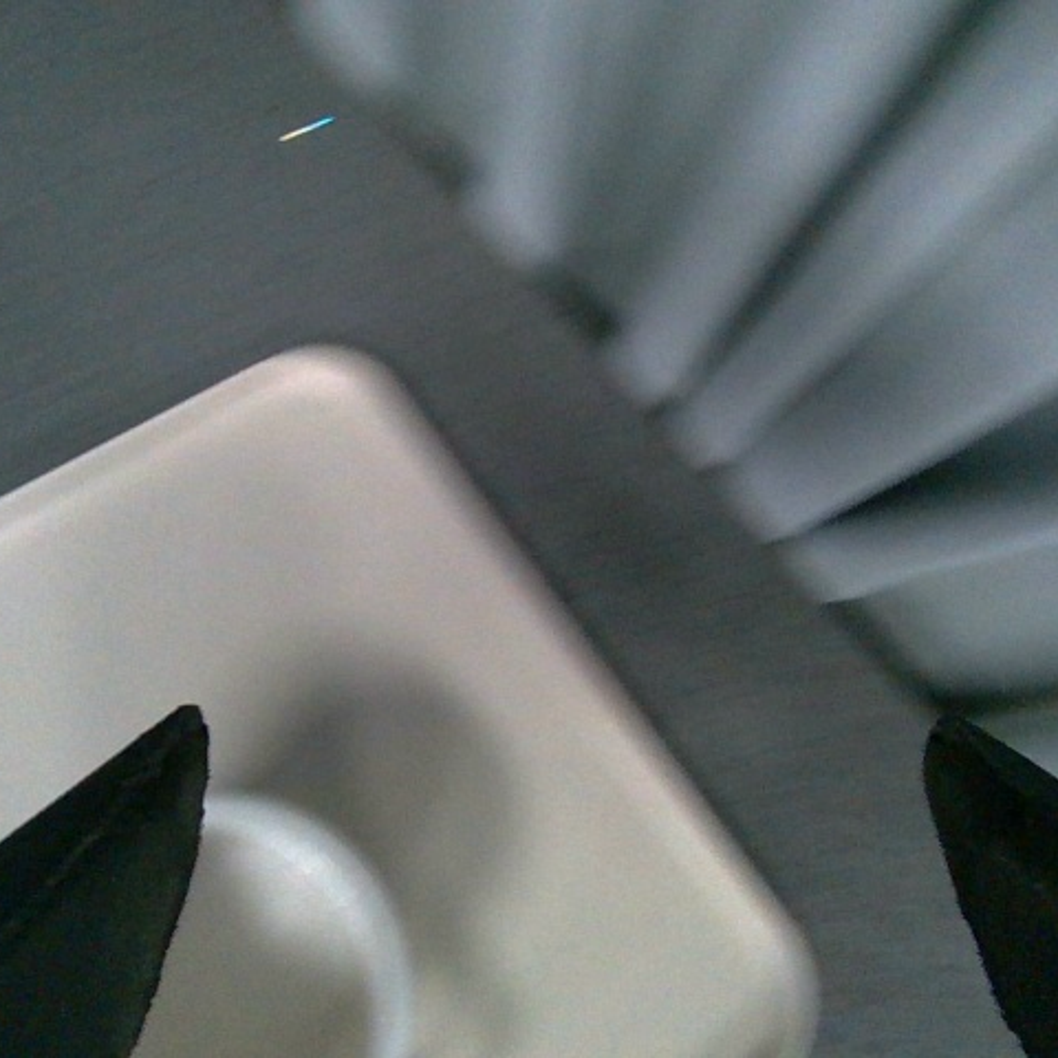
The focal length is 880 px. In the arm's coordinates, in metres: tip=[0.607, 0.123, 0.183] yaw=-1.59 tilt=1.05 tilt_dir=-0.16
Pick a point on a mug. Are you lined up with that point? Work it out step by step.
Mug: pixel (309, 926)
Where the gripper would land if it went straight down: (354, 917)
Offset right in the picture ~ -0.014 m
Offset up in the picture ~ -0.003 m
Picture right, in the arm's axes = (cos(yaw), sin(yaw)) = (cos(-1.59), sin(-1.59)) = (-0.019, -1.000)
Picture up, in the arm's axes = (-sin(yaw), cos(yaw)) = (1.000, -0.019)
Move = offset right * picture right + offset up * picture up = -0.014 * (-0.019, -1.000) + (-0.003) * (1.000, -0.019) = (-0.003, 0.014) m
New position = tip + move = (0.607, 0.123) + (-0.003, 0.014) = (0.604, 0.137) m
Length of the move = sqrt((-0.003)**2 + 0.014**2) = 0.014 m
Lined up (within 0.02 m)? 0.014 < 0.02, so yes
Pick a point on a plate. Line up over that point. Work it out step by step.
Plate: pixel (230, 574)
Where the gripper would land if it went straight down: (354, 917)
Offset right in the picture ~ -0.054 m
Offset up in the picture ~ 0.108 m
Picture right, in the arm's axes = (cos(yaw), sin(yaw)) = (cos(-1.59), sin(-1.59)) = (-0.019, -1.000)
Picture up, in the arm's axes = (-sin(yaw), cos(yaw)) = (1.000, -0.019)
Move = offset right * picture right + offset up * picture up = -0.054 * (-0.019, -1.000) + 0.108 * (1.000, -0.019) = (0.109, 0.052) m
New position = tip + move = (0.607, 0.123) + (0.109, 0.052) = (0.716, 0.175) m
Length of the move = sqrt(0.109**2 + 0.052**2) = 0.121 m
Lined up to begin with (within 0.02 m)? 0.121 >= 0.02, so no
